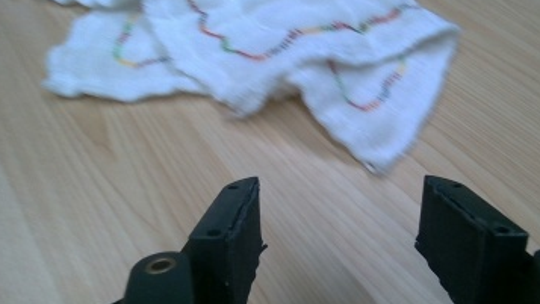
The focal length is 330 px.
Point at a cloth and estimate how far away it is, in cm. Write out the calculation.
Position in the image: (295, 47)
Opposite edges: (44, 84), (442, 84)
Apparent size = 442 - 44 = 398 px
True size ≈ 21.9 cm
Distance from the camera = focal length × true size / apparent size = 330 × 21.9 / 398 = 18.2 cm
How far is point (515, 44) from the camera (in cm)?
22.5
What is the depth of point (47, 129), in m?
0.16
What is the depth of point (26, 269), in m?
0.12
